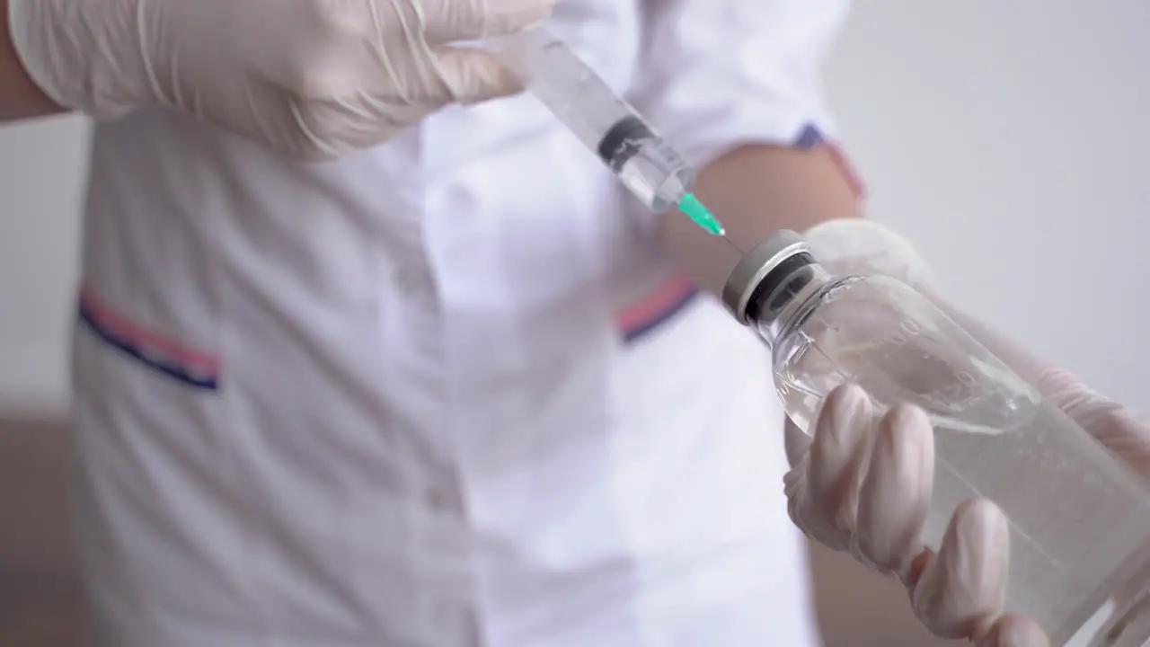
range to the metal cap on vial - 38.7 centimetres
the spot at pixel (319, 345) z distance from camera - 53.3 centimetres
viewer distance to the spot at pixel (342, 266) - 52.9 centimetres
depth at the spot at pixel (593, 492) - 55.7 centimetres
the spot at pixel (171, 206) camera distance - 54.4 centimetres
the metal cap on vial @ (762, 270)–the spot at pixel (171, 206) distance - 26.7 centimetres
